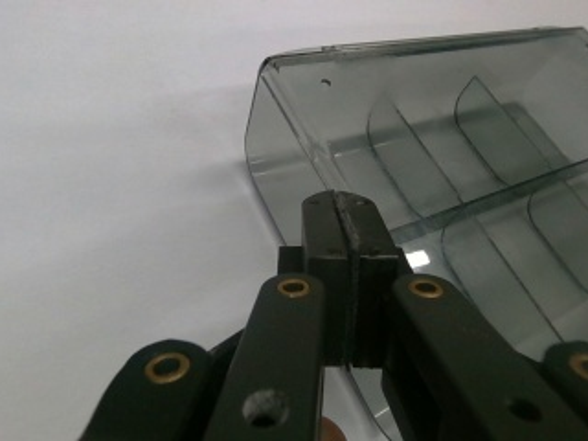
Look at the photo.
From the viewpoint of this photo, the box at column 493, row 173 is 8 in away.
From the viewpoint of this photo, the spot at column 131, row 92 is 7 in away.
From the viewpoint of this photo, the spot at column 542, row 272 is 7 in away.
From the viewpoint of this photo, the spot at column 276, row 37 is 8 in away.
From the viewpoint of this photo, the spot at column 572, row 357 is 2 in away.
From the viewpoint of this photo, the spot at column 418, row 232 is 7 in away.
